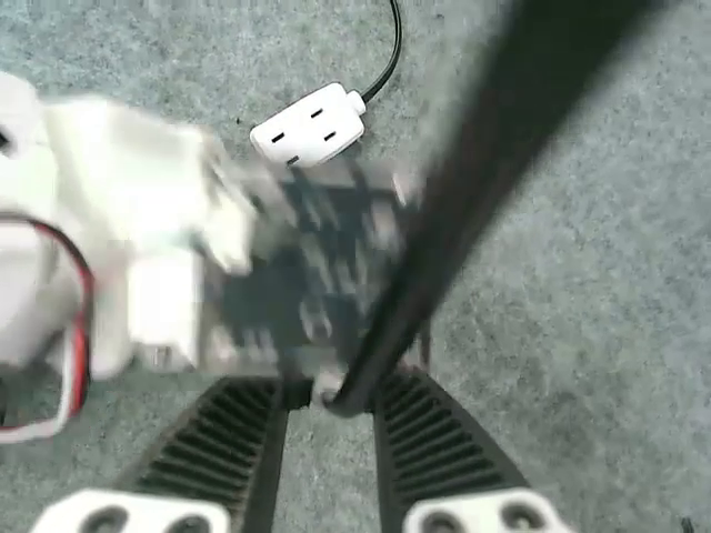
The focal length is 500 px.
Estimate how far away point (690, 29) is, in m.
0.294
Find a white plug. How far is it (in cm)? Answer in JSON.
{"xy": [322, 124], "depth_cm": 23.7}
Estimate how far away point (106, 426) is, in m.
0.229
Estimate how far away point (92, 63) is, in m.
0.249
